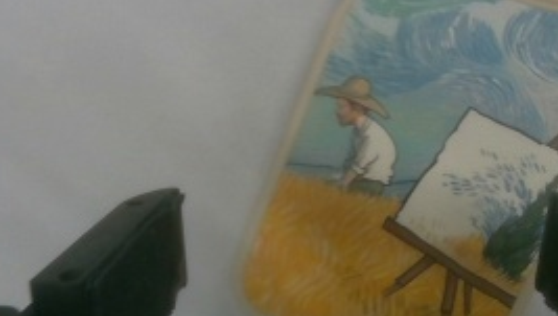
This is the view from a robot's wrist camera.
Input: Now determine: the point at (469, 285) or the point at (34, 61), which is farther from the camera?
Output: That would be the point at (34, 61).
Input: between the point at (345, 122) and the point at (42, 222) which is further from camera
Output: The point at (42, 222), by depth.
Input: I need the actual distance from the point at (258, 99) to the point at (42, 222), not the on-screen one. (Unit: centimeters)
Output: Around 8.3 centimeters.
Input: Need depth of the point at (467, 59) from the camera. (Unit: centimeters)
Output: I'd say 12.7 centimeters.
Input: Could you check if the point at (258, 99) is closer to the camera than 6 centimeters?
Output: no
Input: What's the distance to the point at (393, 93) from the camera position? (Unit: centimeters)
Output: It's roughly 13.1 centimeters from the lens.
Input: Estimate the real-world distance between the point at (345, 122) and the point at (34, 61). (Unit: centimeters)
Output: I'd say 10.3 centimeters.
